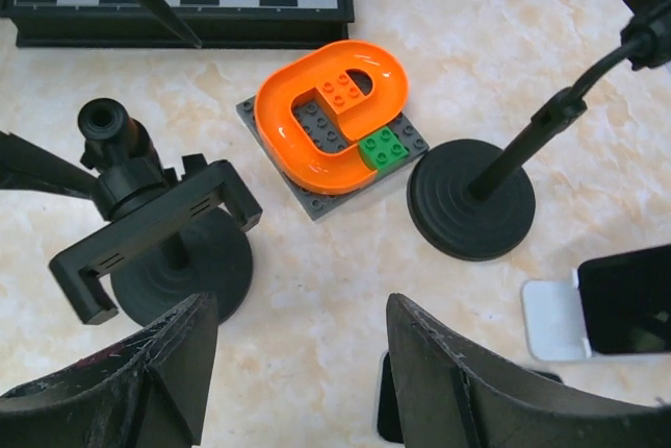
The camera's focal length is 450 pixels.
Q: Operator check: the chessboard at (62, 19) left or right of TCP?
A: left
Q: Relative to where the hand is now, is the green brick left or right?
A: right
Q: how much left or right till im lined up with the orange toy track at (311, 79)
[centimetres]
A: 0.6 to the right
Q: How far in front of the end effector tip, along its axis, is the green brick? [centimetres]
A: 22.2
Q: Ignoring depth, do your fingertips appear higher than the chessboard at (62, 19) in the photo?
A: no
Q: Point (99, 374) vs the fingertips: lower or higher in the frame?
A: lower
